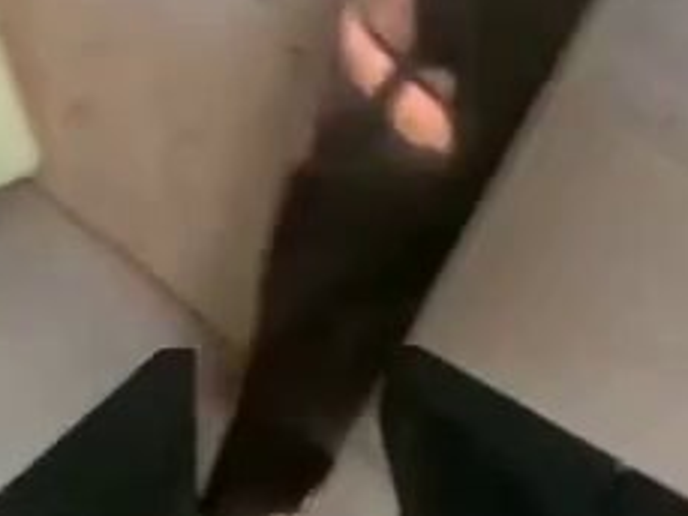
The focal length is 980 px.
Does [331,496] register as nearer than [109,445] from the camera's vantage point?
No

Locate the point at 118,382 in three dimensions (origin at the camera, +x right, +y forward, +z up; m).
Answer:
(-0.023, 0.099, -0.013)

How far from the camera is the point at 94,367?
0.098 m

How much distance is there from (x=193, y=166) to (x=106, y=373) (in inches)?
0.94

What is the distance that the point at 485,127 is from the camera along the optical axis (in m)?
0.085

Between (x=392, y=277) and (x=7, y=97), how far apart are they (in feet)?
0.129

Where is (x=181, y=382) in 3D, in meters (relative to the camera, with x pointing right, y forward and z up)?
(-0.016, 0.094, -0.012)

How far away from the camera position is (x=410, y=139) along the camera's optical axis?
0.281 ft

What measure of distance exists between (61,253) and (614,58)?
5.4 cm

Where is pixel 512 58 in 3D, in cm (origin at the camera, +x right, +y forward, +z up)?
(1.4, 8.3, 1.7)

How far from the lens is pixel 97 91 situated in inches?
3.50

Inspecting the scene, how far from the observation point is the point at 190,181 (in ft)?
0.302

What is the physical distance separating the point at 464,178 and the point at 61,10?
0.129ft

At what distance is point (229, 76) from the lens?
0.089 m

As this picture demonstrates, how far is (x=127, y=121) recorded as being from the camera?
3.54 inches

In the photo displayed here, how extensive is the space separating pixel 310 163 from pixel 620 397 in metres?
0.039

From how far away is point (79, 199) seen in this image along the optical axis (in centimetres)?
9.3

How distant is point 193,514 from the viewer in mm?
92
